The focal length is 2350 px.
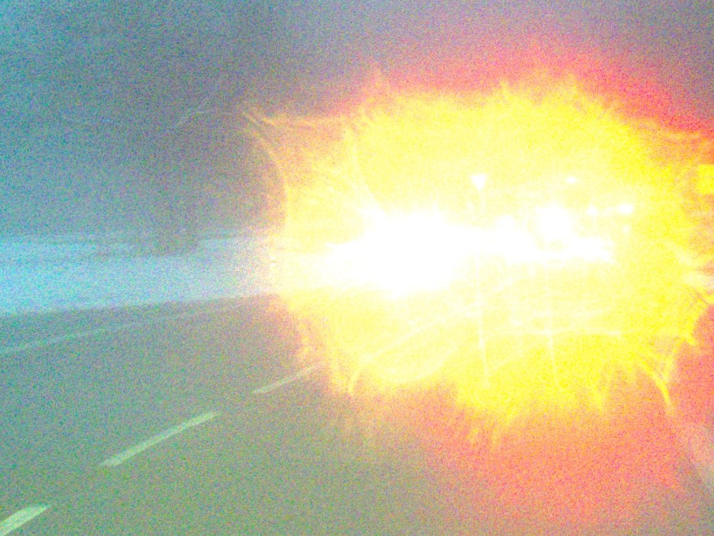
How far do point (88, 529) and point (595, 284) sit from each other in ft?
107

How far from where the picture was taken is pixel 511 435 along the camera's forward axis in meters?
17.1

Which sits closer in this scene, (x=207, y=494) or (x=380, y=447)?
(x=207, y=494)

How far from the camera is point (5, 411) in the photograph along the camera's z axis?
57.9 feet

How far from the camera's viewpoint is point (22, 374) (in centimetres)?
2246

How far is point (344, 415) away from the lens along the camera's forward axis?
60.7ft

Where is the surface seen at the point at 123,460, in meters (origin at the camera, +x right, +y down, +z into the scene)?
(-1.41, 1.16, 14.25)

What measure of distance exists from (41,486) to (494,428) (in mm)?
5499

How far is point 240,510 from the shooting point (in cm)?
1223

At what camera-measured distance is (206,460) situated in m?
14.5

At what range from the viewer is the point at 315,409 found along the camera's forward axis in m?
18.5

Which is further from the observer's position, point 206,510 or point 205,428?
point 205,428

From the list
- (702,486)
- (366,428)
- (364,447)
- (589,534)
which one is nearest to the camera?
(589,534)

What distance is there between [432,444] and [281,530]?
14.3 feet

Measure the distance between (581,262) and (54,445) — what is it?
93.5 feet

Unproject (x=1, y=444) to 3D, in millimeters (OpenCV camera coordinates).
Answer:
(-2328, 1149, 15473)

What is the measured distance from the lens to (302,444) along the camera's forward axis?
15739mm

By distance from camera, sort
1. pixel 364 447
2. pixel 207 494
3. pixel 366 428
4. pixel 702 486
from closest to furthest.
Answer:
pixel 207 494 → pixel 702 486 → pixel 364 447 → pixel 366 428

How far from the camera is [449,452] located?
620 inches

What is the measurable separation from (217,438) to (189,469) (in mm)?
1755

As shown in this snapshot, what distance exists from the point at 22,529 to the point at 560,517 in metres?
2.85

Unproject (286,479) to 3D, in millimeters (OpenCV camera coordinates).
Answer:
(-408, 1212, 13603)

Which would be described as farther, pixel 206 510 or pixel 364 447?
pixel 364 447
